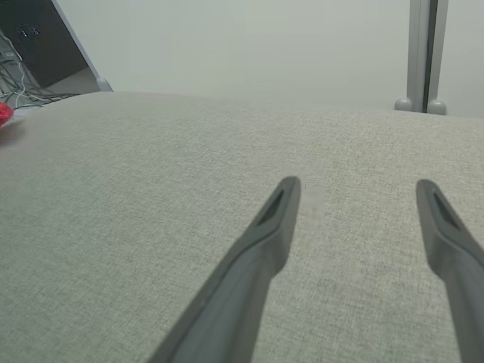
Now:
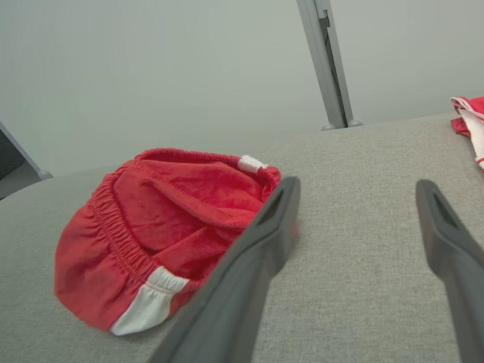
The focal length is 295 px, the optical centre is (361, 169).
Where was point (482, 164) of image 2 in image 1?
out of view
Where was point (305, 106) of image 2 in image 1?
[384, 70]
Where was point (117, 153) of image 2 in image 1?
[174, 77]
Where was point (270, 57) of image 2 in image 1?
[359, 2]
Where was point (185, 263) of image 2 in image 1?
hidden
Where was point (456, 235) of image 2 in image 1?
on the gripper
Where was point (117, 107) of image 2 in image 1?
[182, 27]
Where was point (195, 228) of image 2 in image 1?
hidden
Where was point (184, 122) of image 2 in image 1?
[247, 60]
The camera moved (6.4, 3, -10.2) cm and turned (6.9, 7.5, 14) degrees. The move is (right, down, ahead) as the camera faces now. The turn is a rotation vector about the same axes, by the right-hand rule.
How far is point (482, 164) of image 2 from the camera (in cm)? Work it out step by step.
Match in image 1: out of view, so can't triangulate
Depth by eye ≈ 28.7 cm
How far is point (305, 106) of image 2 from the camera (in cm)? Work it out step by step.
Match in image 1: (384, 70)
Lens distortion: small
With the camera's turn undone = (384, 70) rotated by (-6.9, -7.5, -14) degrees = (326, 110)
Parallax in x = 326 − 305 = 21 px
Pixels from centre = 326 − 361 = -35 px
Depth = (focal length × move right − pixels from centre × move ahead) / parallax = (295 × 6.4 − (-35) × (-10.2)) / 21 = (1888 − 357) / 21 = 1531 / 21 = 72.9 cm
